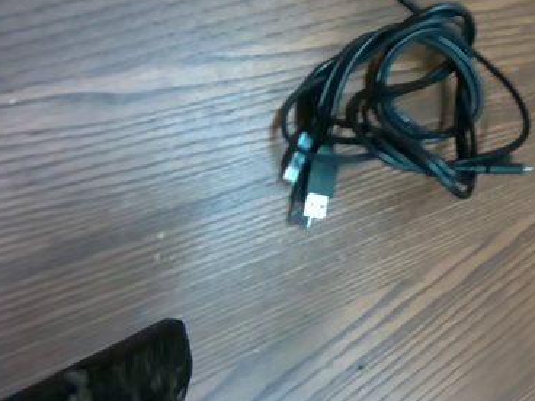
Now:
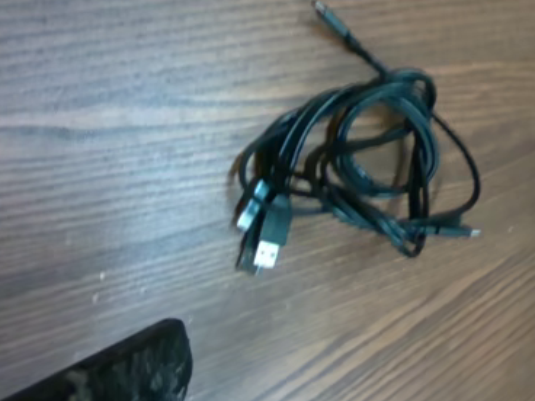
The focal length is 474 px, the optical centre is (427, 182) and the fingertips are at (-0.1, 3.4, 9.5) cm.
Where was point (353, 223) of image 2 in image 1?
[401, 167]
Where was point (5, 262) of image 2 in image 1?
[71, 226]
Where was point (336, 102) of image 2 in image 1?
[372, 46]
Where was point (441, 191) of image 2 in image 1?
[488, 133]
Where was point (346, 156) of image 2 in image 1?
[387, 102]
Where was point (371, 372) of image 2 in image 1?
[431, 320]
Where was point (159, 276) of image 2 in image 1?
[214, 234]
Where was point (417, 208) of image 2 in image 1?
[465, 151]
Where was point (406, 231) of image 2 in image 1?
[455, 171]
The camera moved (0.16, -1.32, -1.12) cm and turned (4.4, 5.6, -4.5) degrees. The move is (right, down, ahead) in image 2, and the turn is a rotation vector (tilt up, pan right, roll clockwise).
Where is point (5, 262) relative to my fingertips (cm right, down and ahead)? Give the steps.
In image 1: (71, 226)
Lens distortion: small
Without the rotation = (71, 226) rotated by (-4.4, -5.6, 4.5) degrees = (-15, 236)
Shift in y = 236 - 262 = -26 px
Pixels from centre = 236 - 182 = 54 px
Depth = (focal length × move down - pixels from centre × move ahead) / shift = (474 × (-1.32) - 54 × (-1.12)) / (-26) = (-625.68 - (-60.48)) / (-26) = -565.2 / (-26) = 21.7 cm
Right of the camera ≈ -19.6 cm
Down from the camera ≈ 3.7 cm
Offset = (right, down, depth) - fingertips = (-19.6, 3.7, 21.7) - (-0.1, 3.4, 9.5) = (-19.5, 0.3, 12.2) cm
Between the fingers? no
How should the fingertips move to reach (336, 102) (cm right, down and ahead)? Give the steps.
In image 1: (372, 46)
Lens distortion: small
Without the rotation = (372, 46) rotated by (-4.4, -5.6, 4.5) degrees = (335, 77)
Shift in y = 77 - 102 = -25 px
Pixels from centre = 77 - 182 = -105 px
Depth = (focal length × move down - pixels from centre × move ahead) / shift = (474 × (-1.32) - (-105) × (-1.12)) / (-25) = (-625.68 - 117.6) / (-25) = -743.28 / (-25) = 29.7 cm
Right of the camera = (x - centre x) × depth / focal length = (336 - 427) × 29.7 / 474 = -5.7 cm
Down from the camera = (y - centre y) × depth / focal length = (102 - 182) × 29.7 / 474 = -5.0 cm
Offset = (right, down, depth) - fingertips = (-5.7, -5.0, 29.7) - (-0.1, 3.4, 9.5) = (-5.6, -8.4, 20.2) cm
Between the fingers? no
